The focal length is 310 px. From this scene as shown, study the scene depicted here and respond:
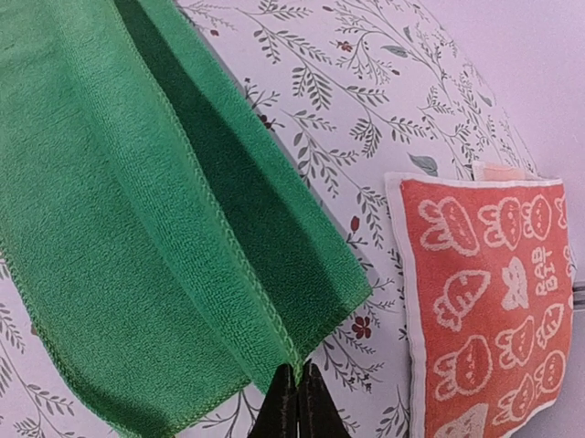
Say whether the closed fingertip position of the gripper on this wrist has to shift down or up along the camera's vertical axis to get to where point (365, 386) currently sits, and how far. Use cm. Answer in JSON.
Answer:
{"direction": "down", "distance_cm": 5.0}

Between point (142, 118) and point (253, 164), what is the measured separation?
0.07 m

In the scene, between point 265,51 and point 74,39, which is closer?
point 74,39

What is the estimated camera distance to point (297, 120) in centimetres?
19.2

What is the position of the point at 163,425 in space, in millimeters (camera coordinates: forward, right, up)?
(118, -63, -101)

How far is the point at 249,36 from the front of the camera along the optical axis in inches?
7.73

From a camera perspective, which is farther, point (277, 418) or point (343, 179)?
point (343, 179)

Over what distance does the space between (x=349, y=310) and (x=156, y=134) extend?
14.0cm

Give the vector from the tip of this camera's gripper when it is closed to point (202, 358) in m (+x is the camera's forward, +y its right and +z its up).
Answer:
(0.039, -0.045, -0.015)

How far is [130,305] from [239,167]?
0.298 ft

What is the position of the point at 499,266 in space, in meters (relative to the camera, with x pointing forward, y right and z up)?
(0.219, 0.172, -0.042)

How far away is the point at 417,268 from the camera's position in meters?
0.20

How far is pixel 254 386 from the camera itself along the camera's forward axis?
14.6 centimetres

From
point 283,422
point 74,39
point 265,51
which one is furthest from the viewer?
point 265,51

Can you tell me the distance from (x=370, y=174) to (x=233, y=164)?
9.2 cm

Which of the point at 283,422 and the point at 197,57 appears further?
the point at 197,57

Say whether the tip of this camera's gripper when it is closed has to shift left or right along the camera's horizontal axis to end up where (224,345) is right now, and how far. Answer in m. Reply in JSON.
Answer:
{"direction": "left", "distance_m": 0.035}

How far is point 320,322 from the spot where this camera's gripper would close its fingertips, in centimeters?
7.0

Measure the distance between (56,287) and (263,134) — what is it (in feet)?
0.45

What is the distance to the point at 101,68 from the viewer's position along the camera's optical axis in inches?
5.39

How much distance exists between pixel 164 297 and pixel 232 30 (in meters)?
0.18

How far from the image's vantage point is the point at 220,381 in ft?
0.44

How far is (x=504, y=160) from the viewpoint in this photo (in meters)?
0.28

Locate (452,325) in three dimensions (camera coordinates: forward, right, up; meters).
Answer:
(0.194, 0.114, -0.078)

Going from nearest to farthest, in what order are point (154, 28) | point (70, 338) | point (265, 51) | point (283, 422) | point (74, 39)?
point (283, 422), point (70, 338), point (74, 39), point (154, 28), point (265, 51)

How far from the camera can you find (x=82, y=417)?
10.9 cm

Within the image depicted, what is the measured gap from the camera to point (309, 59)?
0.687ft
